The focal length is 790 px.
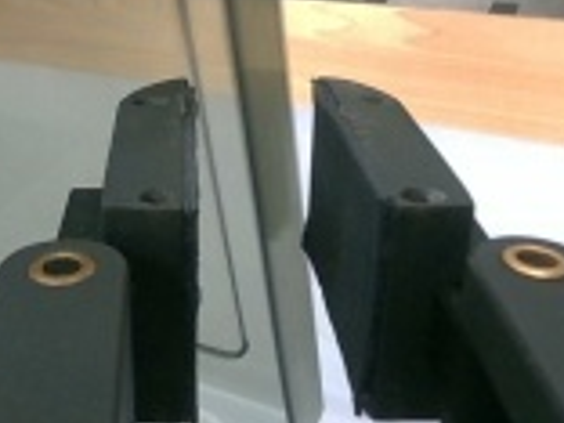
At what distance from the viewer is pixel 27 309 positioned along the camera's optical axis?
0.065 metres

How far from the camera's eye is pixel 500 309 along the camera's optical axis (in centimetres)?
7.1

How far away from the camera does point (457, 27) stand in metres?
0.335

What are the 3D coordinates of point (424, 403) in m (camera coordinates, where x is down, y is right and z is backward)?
(0.021, 0.015, -0.089)

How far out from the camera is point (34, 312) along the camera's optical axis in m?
0.064

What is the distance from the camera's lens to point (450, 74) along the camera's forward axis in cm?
31.4

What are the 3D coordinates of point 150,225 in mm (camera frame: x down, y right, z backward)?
(1, -13, -76)

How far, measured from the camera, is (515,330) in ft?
0.223

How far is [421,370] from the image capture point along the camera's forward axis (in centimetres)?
8.7

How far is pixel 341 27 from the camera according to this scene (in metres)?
0.348

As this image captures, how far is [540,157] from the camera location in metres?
0.242
